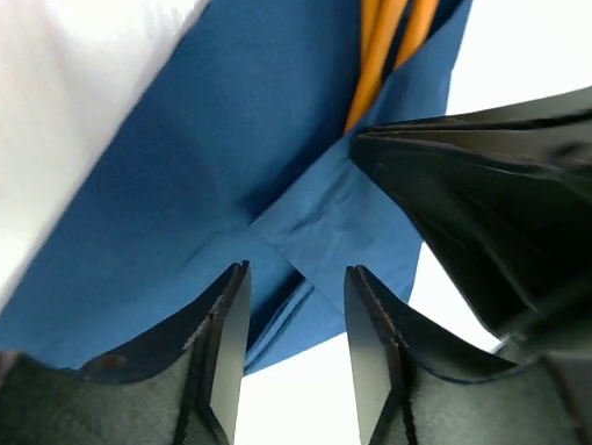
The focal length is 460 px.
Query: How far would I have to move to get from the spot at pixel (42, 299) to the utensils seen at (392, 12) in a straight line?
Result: About 0.142 m.
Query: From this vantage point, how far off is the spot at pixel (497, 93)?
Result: About 0.215 m.
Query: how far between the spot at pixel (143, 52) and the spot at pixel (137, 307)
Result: About 0.084 m.
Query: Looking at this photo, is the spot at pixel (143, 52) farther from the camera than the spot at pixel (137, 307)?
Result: No.
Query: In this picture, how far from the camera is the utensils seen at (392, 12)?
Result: About 0.146 m.
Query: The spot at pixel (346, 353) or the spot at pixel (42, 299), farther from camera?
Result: The spot at pixel (346, 353).
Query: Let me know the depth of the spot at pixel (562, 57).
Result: About 0.233 m.
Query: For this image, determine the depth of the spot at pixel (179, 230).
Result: About 0.151 m.
